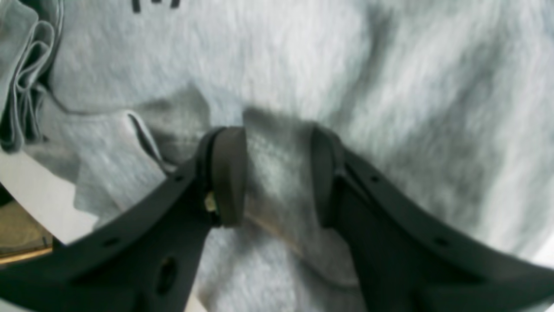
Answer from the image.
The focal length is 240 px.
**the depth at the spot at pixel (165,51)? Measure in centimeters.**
The spot at pixel (165,51) lies at roughly 14.4 cm from the camera.

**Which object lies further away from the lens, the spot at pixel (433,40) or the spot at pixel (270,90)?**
Of the spot at pixel (433,40) and the spot at pixel (270,90), the more distant from the viewpoint is the spot at pixel (270,90).

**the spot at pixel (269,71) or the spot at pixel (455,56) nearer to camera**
Checking the spot at pixel (269,71) against the spot at pixel (455,56), the one with less depth is the spot at pixel (455,56).

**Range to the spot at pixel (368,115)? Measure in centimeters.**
The spot at pixel (368,115) appears at a camera distance of 11.3 cm.

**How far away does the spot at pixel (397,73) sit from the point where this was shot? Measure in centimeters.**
From the lens, the spot at pixel (397,73) is about 10.7 cm away.

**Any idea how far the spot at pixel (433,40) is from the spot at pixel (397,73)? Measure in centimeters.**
Measured in 3D, the distance from the spot at pixel (433,40) to the spot at pixel (397,73) is 1.9 cm.

